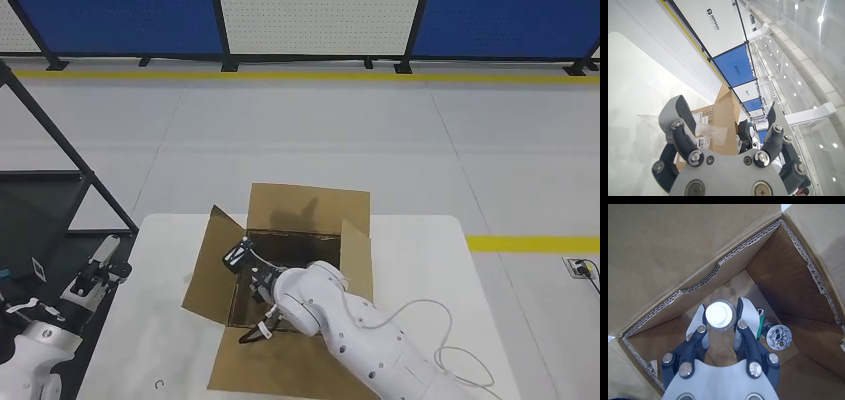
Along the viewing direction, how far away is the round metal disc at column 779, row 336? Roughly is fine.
Looks like 20 cm.

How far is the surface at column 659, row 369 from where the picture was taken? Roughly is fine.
I'd estimate 11 cm.

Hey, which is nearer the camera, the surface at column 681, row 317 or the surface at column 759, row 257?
It looks like the surface at column 759, row 257 is nearer.

